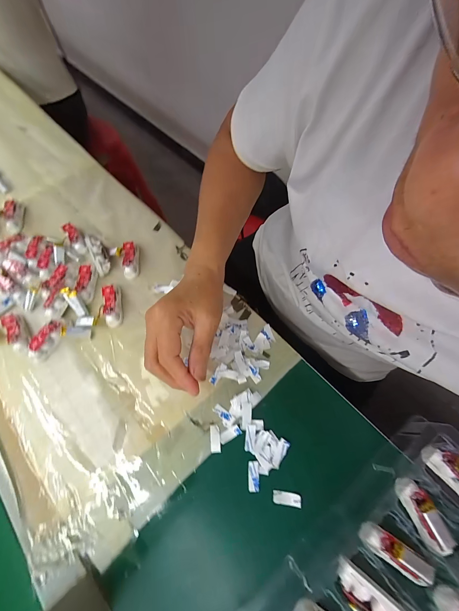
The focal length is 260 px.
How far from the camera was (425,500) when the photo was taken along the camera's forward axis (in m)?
0.240

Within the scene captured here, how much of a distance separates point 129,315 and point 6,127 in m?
0.557

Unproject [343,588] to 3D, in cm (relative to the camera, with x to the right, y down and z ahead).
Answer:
(9.9, 24.6, 22.0)

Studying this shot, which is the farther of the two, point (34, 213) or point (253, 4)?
point (253, 4)

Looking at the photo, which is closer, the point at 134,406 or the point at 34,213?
the point at 134,406

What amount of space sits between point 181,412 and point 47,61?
1143 millimetres

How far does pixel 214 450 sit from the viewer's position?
0.920ft

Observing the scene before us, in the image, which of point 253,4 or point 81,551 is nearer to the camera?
point 81,551

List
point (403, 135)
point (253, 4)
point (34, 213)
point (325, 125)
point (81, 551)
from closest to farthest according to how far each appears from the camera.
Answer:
point (403, 135), point (325, 125), point (81, 551), point (34, 213), point (253, 4)

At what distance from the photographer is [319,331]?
1.379ft

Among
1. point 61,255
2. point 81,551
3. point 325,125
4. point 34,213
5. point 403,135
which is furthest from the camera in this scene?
point 34,213

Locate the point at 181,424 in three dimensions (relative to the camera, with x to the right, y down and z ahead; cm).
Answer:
(-5.4, 13.7, 29.4)

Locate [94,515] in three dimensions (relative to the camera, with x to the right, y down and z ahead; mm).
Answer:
(-134, 209, 252)

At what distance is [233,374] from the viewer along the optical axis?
0.314 m

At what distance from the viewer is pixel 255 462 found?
0.275 metres

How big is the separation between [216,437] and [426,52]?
0.344m

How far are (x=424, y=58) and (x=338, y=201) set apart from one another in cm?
9.3

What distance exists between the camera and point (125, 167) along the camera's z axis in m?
1.207

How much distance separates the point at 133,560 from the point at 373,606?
0.215 meters

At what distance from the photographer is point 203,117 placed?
112.9 centimetres

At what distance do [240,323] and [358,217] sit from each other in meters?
0.183

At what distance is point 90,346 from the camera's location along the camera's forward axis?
0.335 m

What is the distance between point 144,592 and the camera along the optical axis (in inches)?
9.36
